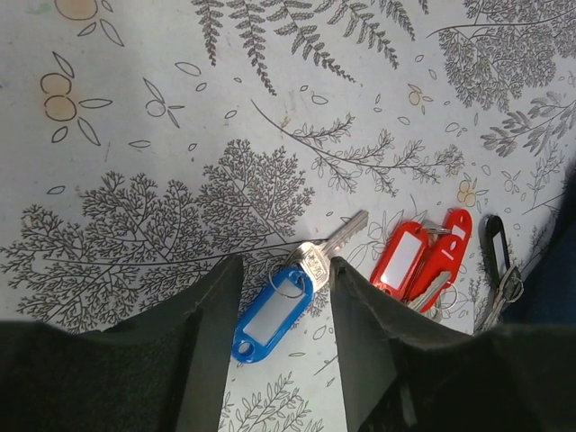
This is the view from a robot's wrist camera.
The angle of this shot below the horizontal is 65°.
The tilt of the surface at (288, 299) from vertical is 80°.
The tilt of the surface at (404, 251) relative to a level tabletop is 5°.
